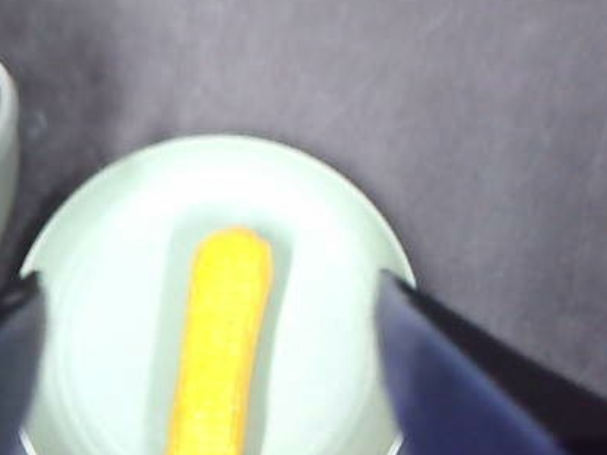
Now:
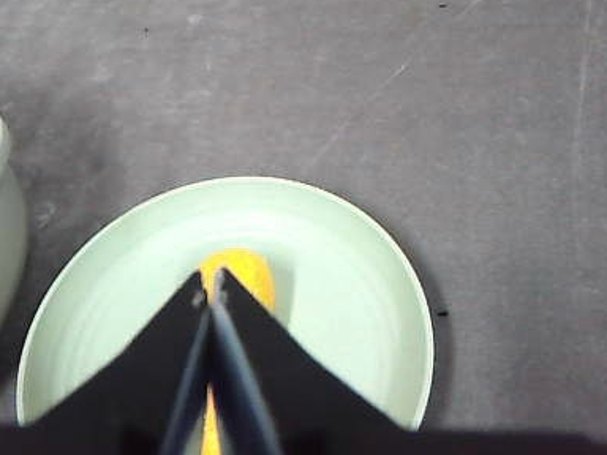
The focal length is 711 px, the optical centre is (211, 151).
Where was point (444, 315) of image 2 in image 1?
hidden
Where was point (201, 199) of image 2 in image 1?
[207, 154]
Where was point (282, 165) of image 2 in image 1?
[293, 117]
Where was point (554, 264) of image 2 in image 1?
[548, 287]
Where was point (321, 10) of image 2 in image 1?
out of view
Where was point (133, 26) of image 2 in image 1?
out of view
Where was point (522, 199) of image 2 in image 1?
[532, 209]
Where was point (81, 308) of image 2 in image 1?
[71, 253]
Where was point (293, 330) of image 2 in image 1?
[284, 312]
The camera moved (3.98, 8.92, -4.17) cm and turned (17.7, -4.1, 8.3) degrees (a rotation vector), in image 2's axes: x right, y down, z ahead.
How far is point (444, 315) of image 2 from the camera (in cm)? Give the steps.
In image 1: hidden, so can't triangulate
Estimated depth ≈ 35.0 cm
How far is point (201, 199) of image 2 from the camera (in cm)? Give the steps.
In image 1: (207, 154)
Lens distortion: small
With the camera's turn undone = (207, 154) rotated by (-17.7, 4.1, -8.3) degrees = (276, 378)
Disparity in y = 378 - 199 = 179 px
Pixels from centre = 378 - 151 = 227 px
Depth = (focal length · move down - pixels from centre · move ahead) / disparity = (711 · 8.92 - 227 · (-4.17)) / 179 = (6342.12 - (-946.59)) / 179 = 7288.71 / 179 = 40.7 cm
